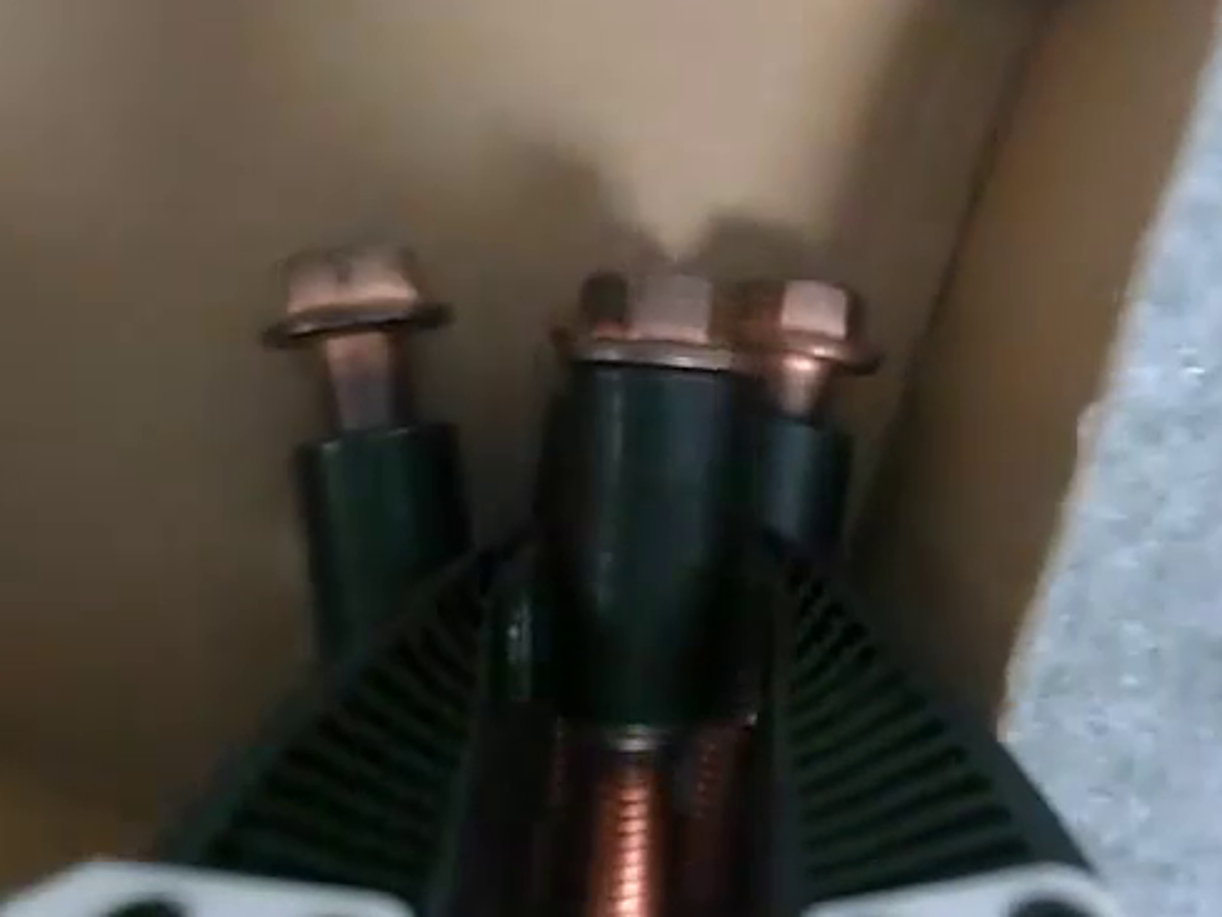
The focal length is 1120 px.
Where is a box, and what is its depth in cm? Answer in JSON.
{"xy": [553, 11], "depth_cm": 14.9}
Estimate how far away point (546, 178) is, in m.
0.147
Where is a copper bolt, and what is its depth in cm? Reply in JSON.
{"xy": [358, 298], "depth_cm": 12.5}
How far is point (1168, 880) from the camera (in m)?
0.149
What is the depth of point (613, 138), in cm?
14.9
